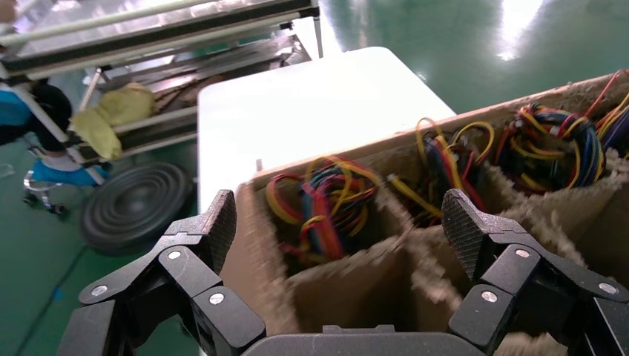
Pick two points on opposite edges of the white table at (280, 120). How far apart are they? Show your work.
Physical size ≈ 58.1 cm
Edges: (197, 152), (411, 70)
Apparent size = √((411 - 197)² + (152 - 70)²) = 229 px
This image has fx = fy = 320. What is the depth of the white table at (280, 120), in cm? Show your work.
Distance from the camera = focal length × physical size / apparent size = 320 × 58.1 / 229 = 81.2 cm
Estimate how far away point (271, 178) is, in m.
0.257
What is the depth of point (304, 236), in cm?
23.7
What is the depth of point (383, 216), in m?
0.263
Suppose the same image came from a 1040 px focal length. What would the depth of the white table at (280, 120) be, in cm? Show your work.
Distance from the camera = focal length × physical size / apparent size = 1040 × 58.1 / 229 = 263.9 cm
